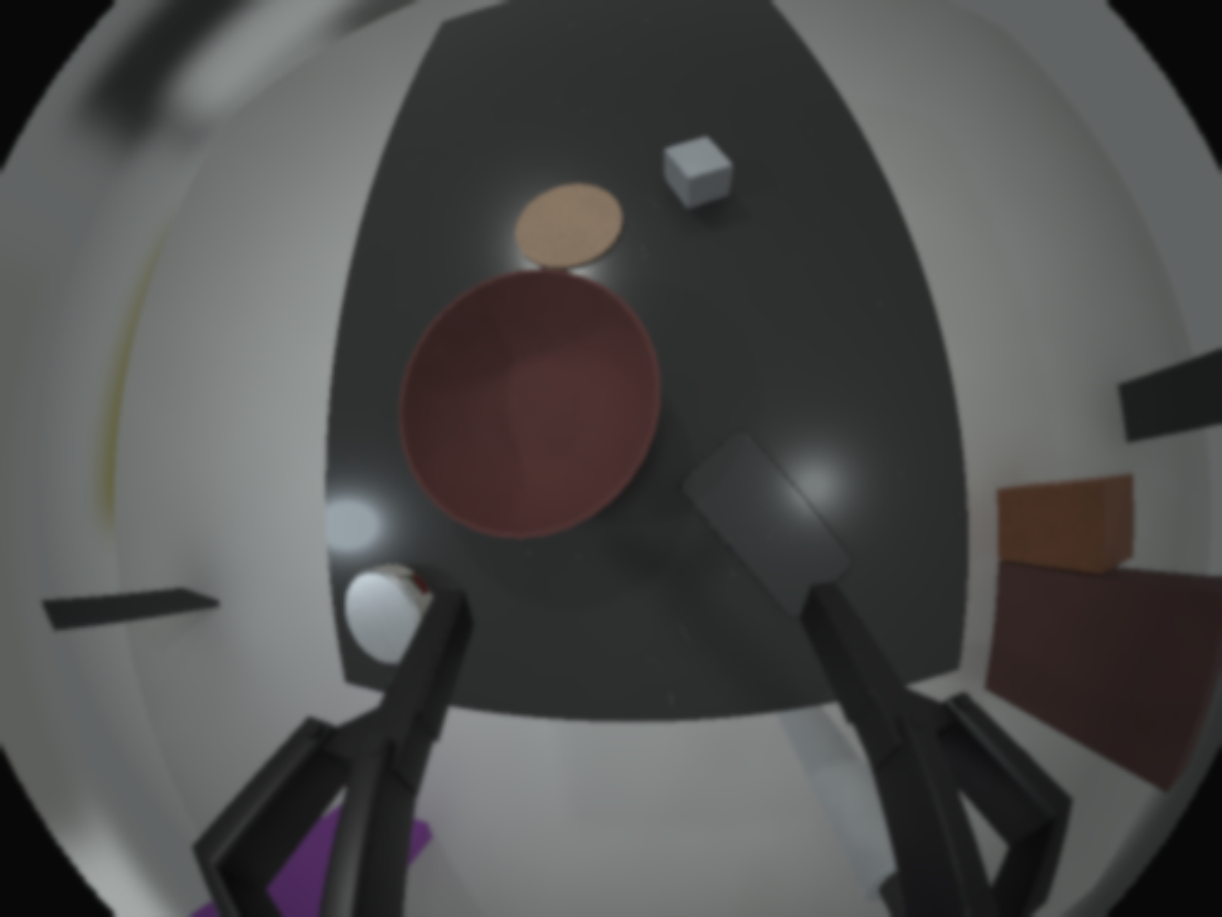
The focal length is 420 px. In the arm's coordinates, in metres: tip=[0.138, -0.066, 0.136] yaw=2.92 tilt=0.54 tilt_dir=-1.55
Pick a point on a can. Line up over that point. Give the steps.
Can: pixel (385, 610)
Going straight down, the gripper lands at: (657, 541)
Gap right in the picture ≈ -0.217 m
Gap up in the picture ≈ -0.063 m
Picture right, in the arm's axes = (cos(yaw), sin(yaw)) = (cos(2.92), sin(2.92)) = (-0.976, 0.220)
Picture up, in the arm's axes = (-sin(yaw), cos(yaw)) = (-0.220, -0.976)
Move = gap right * picture right + gap up * picture up = -0.217 * (-0.976, 0.220) + (-0.063) * (-0.220, -0.976) = (0.226, 0.014) m
New position = tip + move = (0.138, -0.066) + (0.226, 0.014) = (0.364, -0.052) m
Distance to move = sqrt(0.226^2 + 0.014^2) = 0.226 m
Lined up before the move (within 0.02 m)? 0.226 >= 0.02, so no
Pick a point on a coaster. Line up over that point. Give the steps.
Coaster: pixel (569, 225)
Going straight down, the gripper lands at: (657, 541)
Gap right in the picture ≈ -0.071 m
Gap up in the picture ≈ 0.276 m
Picture right, in the arm's axes = (cos(yaw), sin(yaw)) = (cos(2.92), sin(2.92)) = (-0.976, 0.220)
Picture up, in the arm's axes = (-sin(yaw), cos(yaw)) = (-0.220, -0.976)
Move = gap right * picture right + gap up * picture up = -0.071 * (-0.976, 0.220) + 0.276 * (-0.220, -0.976) = (0.009, -0.285) m
New position = tip + move = (0.138, -0.066) + (0.009, -0.285) = (0.147, -0.351) m
Distance to move = sqrt(0.009^2 + (-0.285)^2) = 0.285 m
Lined up before the move (within 0.02 m)? 0.285 >= 0.02, so no
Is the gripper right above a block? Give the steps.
Block: pixel (698, 173)
Going straight down, the gripper lands at: (657, 541)
Gap right in the picture ≈ 0.045 m
Gap up in the picture ≈ 0.296 m
Picture right, in the arm's axes = (cos(yaw), sin(yaw)) = (cos(2.92), sin(2.92)) = (-0.976, 0.220)
Picture up, in the arm's axes = (-sin(yaw), cos(yaw)) = (-0.220, -0.976)
Move = gap right * picture right + gap up * picture up = 0.045 * (-0.976, 0.220) + 0.296 * (-0.220, -0.976) = (-0.109, -0.279) m
New position = tip + move = (0.138, -0.066) + (-0.109, -0.279) = (0.029, -0.345) m
Distance to move = sqrt((-0.109)^2 + (-0.279)^2) = 0.300 m
Lined up (within 0.02 m)? 0.300 >= 0.02, so no
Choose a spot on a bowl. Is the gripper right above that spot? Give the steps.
Bowl: pixel (528, 402)
Going straight down, the gripper lands at: (657, 541)
Gap right in the picture ≈ -0.100 m
Gap up in the picture ≈ 0.108 m
Picture right, in the arm's axes = (cos(yaw), sin(yaw)) = (cos(2.92), sin(2.92)) = (-0.976, 0.220)
Picture up, in the arm's axes = (-sin(yaw), cos(yaw)) = (-0.220, -0.976)
Move = gap right * picture right + gap up * picture up = -0.100 * (-0.976, 0.220) + 0.108 * (-0.220, -0.976) = (0.074, -0.127) m
New position = tip + move = (0.138, -0.066) + (0.074, -0.127) = (0.212, -0.193) m
Distance to move = sqrt(0.074^2 + (-0.127)^2) = 0.147 m
Lined up (within 0.02 m)? 0.147 >= 0.02, so no
